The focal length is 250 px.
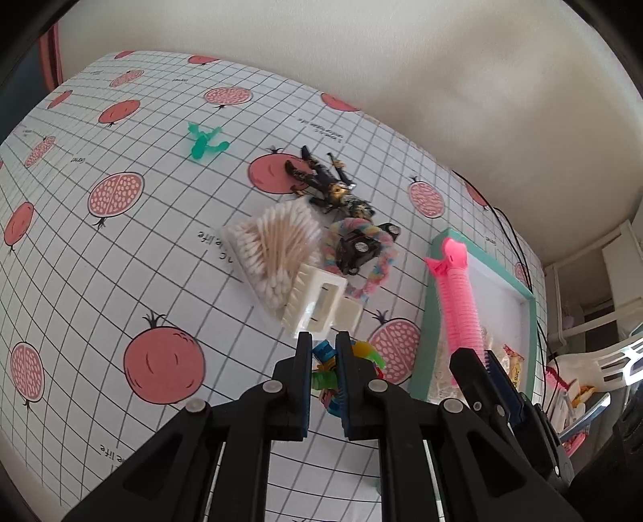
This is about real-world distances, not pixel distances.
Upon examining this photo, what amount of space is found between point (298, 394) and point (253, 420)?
0.020m

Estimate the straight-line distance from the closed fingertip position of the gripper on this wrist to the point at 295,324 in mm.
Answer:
40

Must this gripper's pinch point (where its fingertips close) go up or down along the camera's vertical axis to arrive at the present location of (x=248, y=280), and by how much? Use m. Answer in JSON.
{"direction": "up", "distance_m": 0.031}

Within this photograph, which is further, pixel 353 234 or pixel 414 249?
pixel 414 249

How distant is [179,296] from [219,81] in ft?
1.147

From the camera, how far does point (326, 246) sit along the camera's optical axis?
219mm

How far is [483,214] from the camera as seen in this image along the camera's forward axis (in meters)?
0.358

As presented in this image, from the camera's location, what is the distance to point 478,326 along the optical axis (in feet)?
0.457

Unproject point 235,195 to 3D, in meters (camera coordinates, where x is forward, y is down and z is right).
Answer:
(0.220, -0.077, -0.082)

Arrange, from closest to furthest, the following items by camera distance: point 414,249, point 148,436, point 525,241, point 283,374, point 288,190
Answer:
point 283,374, point 148,436, point 288,190, point 414,249, point 525,241

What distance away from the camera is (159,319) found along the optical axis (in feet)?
0.533

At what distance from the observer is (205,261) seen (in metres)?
0.191

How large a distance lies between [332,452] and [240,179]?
0.269 meters

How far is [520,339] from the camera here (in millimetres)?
285

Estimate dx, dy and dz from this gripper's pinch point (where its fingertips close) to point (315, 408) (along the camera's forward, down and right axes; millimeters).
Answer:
(47, 73, -4)

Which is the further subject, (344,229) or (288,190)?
(288,190)

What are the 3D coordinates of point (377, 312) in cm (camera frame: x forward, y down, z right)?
(22.5, 3.5, 5.4)

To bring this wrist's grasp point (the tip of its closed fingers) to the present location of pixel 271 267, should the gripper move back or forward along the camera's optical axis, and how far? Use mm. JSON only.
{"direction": "forward", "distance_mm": 49}

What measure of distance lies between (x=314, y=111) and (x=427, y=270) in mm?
273

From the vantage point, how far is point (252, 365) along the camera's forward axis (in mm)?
175

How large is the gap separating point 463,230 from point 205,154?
1.167ft

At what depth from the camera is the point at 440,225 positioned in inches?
11.75

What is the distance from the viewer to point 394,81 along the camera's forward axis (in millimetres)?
326

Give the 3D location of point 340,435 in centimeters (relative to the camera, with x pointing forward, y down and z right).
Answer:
(17.5, 13.4, 1.7)

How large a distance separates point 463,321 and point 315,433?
0.141 metres

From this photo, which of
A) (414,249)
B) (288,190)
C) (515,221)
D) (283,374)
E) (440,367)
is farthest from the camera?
(515,221)

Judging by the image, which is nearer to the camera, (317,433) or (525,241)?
(317,433)
